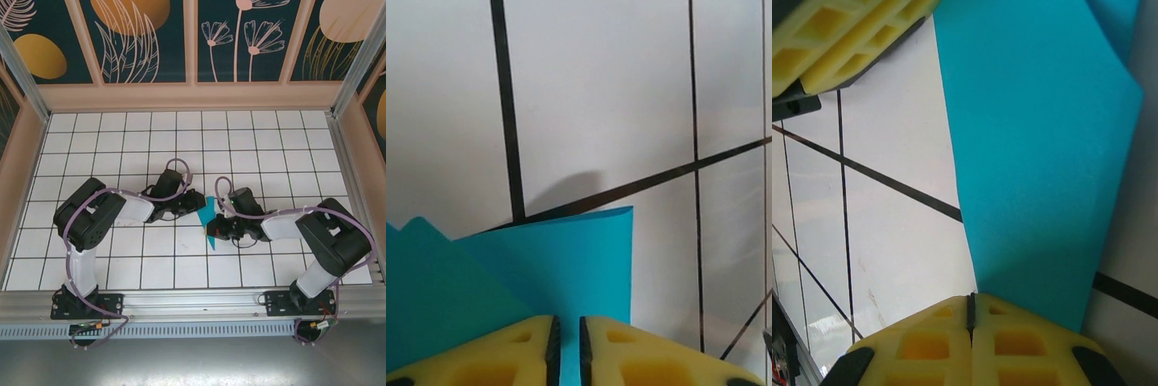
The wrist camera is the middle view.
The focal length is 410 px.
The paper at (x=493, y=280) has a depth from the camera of 3.2 inches.
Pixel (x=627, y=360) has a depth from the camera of 2.8 inches.
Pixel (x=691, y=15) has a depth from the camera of 6.4 inches.
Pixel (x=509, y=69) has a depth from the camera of 3.6 inches.
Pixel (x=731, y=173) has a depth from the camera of 8.1 inches.
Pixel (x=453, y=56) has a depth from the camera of 3.1 inches.
